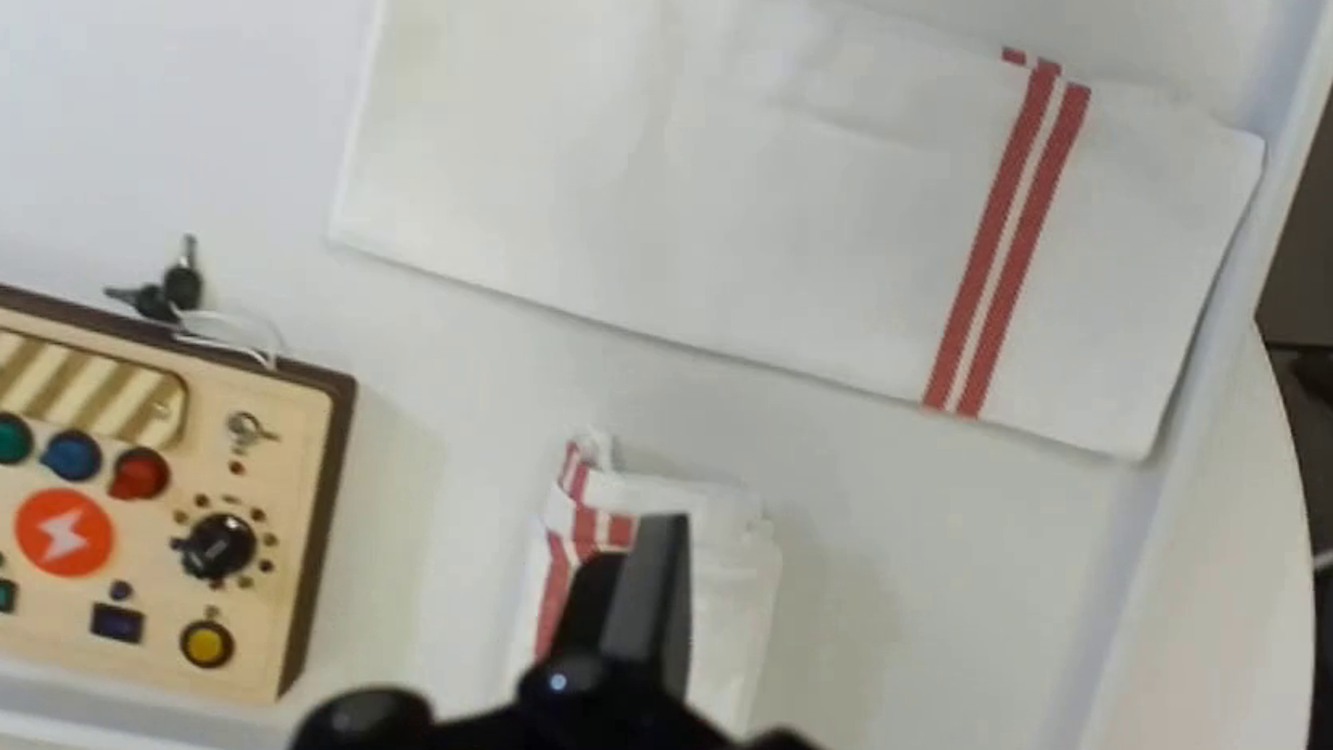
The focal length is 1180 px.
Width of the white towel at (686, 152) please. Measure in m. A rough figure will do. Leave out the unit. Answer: 0.15
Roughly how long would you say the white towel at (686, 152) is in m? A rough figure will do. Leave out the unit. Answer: 0.35
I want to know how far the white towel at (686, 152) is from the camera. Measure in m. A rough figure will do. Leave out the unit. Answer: 0.48
